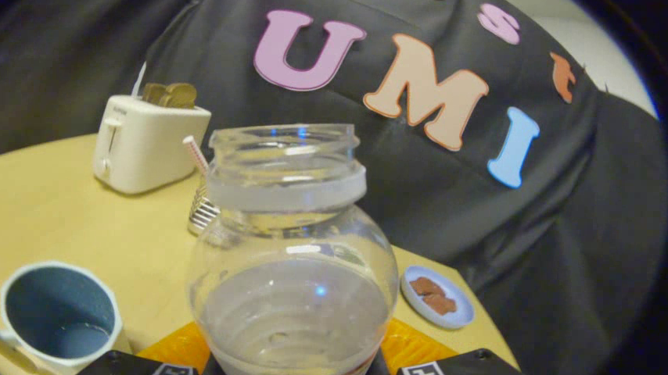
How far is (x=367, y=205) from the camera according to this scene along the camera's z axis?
2.437 ft

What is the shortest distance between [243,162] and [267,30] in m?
0.803

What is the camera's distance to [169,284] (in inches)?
8.36

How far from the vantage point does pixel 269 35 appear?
628mm

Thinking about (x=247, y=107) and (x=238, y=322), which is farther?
(x=247, y=107)

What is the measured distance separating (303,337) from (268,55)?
788 millimetres

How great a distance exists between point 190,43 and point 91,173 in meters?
0.608

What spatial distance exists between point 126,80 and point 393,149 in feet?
2.937

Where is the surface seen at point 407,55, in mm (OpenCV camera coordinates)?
(228, -447, 636)

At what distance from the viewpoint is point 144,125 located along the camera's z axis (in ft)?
0.941

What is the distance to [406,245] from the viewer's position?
762mm

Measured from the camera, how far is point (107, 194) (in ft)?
0.954

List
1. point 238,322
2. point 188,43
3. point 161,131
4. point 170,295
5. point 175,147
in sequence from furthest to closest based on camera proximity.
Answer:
point 188,43
point 175,147
point 161,131
point 170,295
point 238,322

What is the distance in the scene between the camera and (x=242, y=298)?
0.060m

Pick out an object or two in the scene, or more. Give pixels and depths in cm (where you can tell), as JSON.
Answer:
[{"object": "smooth light wooden table", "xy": [30, 214]}, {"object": "boxy white toaster", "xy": [148, 144], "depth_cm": 30.7}, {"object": "striped straw", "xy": [195, 154], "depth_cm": 26.8}, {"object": "small pale blue round plate", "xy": [449, 319], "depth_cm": 33.6}]

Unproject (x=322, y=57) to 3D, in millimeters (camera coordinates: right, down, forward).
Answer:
(-20, -429, 646)

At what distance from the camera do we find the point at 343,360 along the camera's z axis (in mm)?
60

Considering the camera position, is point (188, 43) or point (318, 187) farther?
point (188, 43)
